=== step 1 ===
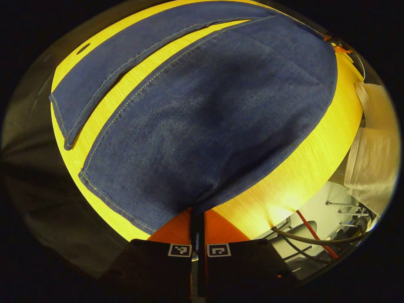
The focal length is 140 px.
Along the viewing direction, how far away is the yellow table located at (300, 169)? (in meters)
0.126 m

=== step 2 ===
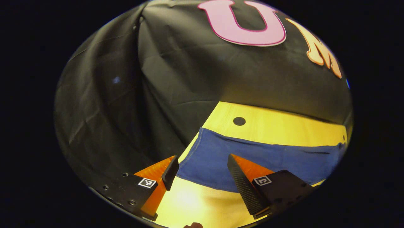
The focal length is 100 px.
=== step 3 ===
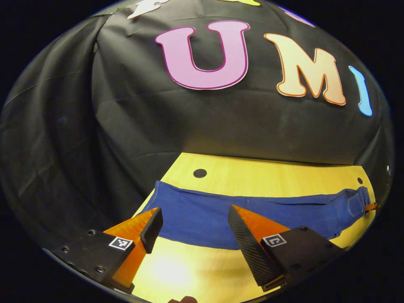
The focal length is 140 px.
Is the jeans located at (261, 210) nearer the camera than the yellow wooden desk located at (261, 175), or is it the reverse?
the jeans

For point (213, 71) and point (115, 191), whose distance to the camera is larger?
point (115, 191)

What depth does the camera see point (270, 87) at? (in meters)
0.337 m

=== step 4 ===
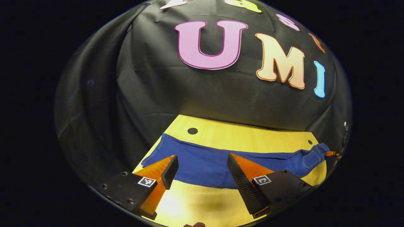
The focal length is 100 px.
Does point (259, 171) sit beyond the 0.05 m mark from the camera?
yes

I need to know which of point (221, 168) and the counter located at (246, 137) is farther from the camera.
the counter located at (246, 137)

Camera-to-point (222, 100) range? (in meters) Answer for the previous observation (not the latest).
0.417 m

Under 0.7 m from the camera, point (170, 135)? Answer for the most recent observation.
yes

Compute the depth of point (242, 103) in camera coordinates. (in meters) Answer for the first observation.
0.123 m

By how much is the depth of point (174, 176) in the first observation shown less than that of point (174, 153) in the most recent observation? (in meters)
0.240 m

